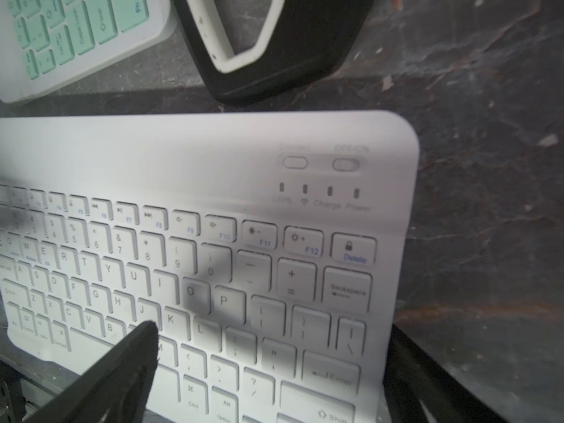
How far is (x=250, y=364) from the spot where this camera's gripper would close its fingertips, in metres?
0.02

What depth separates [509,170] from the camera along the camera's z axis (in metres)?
0.09

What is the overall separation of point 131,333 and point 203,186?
5.6cm

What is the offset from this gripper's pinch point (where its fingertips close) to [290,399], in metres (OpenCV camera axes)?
(0.009, 0.025, 0.006)

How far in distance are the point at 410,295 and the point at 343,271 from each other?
0.04m

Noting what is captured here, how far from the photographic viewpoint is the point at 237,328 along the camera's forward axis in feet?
0.33

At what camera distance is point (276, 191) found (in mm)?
86

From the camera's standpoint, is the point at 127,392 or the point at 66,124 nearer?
the point at 127,392

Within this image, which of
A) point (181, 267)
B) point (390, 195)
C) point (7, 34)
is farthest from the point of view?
point (7, 34)

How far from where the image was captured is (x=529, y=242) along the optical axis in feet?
0.30

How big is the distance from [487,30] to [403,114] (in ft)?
0.11

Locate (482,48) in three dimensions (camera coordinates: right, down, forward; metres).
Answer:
(0.067, -0.052, 0.083)

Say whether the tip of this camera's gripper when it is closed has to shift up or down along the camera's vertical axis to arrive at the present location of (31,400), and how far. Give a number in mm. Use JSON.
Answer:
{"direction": "down", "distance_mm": 130}

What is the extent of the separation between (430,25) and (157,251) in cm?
13.6

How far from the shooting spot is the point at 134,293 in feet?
0.38

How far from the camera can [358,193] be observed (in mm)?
80

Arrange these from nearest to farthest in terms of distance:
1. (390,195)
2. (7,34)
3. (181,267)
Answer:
1. (390,195)
2. (181,267)
3. (7,34)

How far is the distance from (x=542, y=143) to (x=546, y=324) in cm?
6.2

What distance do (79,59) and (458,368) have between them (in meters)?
0.24

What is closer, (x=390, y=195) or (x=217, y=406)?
(x=390, y=195)

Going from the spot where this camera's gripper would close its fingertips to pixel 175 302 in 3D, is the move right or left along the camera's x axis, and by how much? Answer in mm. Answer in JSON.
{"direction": "left", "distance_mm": 44}

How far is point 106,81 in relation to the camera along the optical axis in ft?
0.41

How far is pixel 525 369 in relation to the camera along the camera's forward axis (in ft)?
0.33

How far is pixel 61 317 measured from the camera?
139mm

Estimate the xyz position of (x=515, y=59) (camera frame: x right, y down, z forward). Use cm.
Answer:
(7.6, -4.7, 8.2)

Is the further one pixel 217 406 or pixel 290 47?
pixel 217 406

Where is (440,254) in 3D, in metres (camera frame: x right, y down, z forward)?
(0.063, 0.016, 0.099)
